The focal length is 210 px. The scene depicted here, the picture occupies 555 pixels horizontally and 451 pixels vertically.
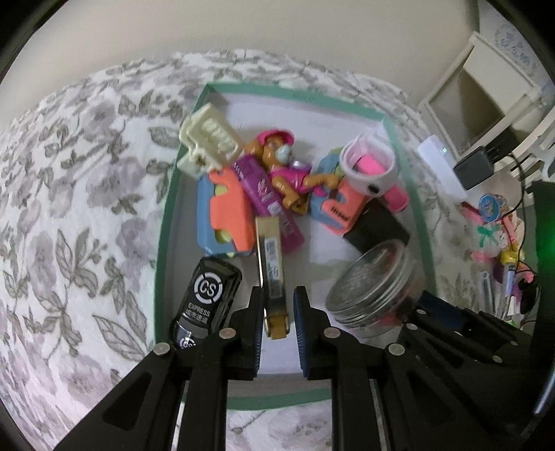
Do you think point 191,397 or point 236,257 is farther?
point 236,257

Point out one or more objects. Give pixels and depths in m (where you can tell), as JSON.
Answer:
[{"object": "gold bar", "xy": [272, 264], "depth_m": 0.132}, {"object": "pink-and-white toy", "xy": [368, 163], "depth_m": 0.169}, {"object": "green-rimmed white tray", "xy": [163, 243], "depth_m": 0.130}, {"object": "black toy car", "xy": [208, 295], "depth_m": 0.121}, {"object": "glass jar", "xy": [375, 278]}]

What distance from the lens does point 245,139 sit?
195 millimetres

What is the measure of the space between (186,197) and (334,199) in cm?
12.3

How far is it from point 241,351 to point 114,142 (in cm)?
25.0

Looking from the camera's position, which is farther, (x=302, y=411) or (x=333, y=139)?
(x=333, y=139)

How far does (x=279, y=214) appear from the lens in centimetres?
15.4

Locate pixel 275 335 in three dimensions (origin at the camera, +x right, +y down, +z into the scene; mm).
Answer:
(-1, 62, 128)

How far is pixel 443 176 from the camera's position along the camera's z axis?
0.244 meters

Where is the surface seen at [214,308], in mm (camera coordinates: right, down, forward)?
(-38, 42, 120)

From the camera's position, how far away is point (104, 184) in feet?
0.513

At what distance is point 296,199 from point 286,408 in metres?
0.164

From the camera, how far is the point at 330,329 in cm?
8.1

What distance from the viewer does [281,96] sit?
0.207 metres

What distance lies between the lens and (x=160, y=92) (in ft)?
0.659

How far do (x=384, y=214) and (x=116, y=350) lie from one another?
0.252 m

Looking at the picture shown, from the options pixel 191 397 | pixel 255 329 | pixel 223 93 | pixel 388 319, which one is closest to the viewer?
pixel 191 397

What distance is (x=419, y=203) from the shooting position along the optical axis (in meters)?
0.182
